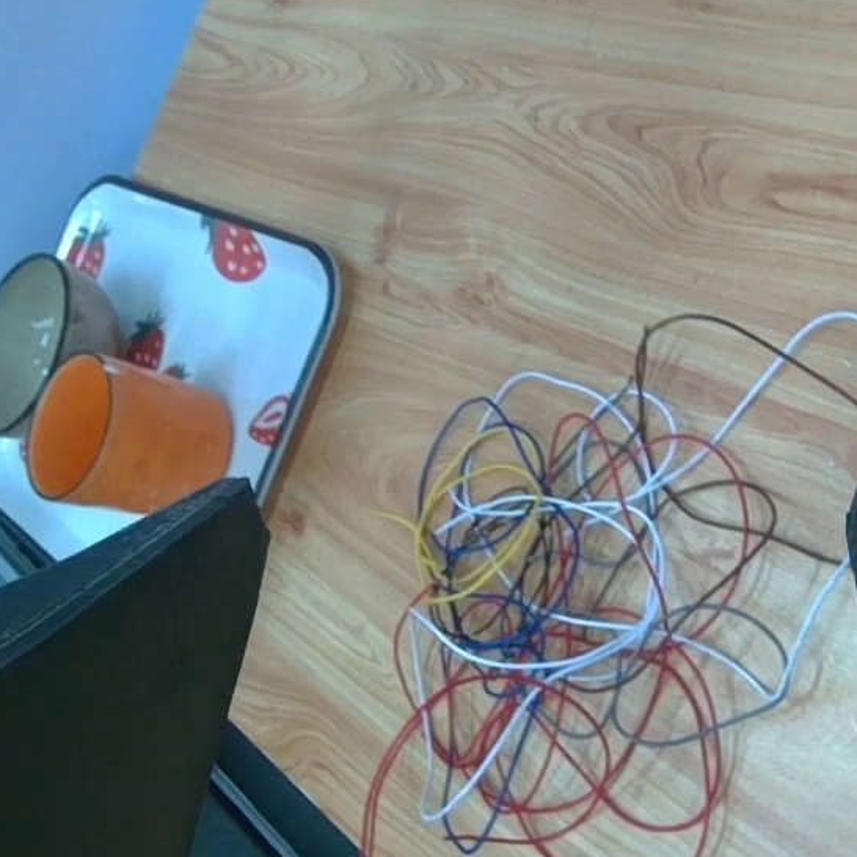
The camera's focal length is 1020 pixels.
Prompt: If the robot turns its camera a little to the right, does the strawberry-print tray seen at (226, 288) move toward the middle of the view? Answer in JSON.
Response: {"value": "no"}

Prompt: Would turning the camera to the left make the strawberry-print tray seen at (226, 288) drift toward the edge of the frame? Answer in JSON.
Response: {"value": "no"}

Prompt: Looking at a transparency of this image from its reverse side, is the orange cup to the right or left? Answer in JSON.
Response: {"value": "right"}

